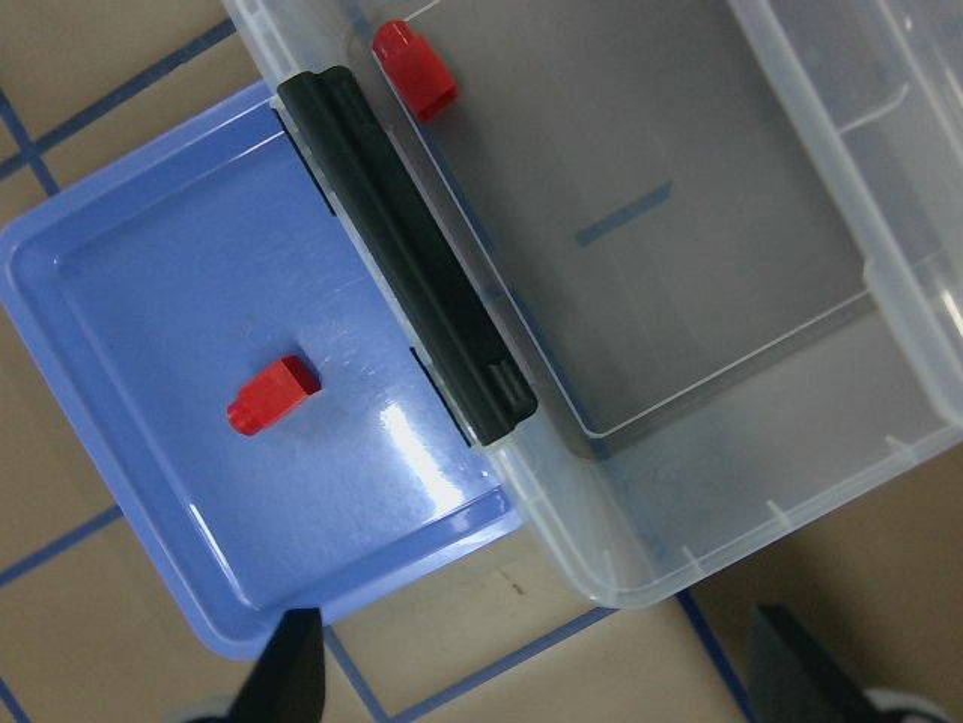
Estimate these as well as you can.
The lateral offset of the red block at (286, 383) from the gripper fingertips is 143mm left.
The vertical component of the red block at (286, 383)'s offset from the gripper axis, in the wrist image, is 14mm up.
Along the gripper's pointing direction, the red block at (286, 383) lies ahead of the fingertips by 299mm.
